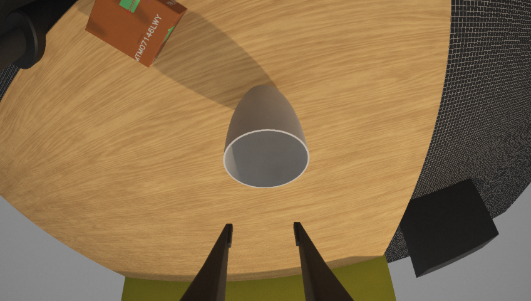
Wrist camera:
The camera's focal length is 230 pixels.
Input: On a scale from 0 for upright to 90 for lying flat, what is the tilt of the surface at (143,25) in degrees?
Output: 90
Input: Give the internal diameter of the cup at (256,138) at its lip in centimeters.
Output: 7.4
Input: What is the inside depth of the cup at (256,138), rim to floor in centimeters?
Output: 9.1
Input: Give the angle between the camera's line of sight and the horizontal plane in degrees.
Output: 45
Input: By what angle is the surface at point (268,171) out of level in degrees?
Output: 88
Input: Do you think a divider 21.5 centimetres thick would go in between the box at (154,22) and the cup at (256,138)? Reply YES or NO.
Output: NO
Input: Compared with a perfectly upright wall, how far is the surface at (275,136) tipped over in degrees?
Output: 12
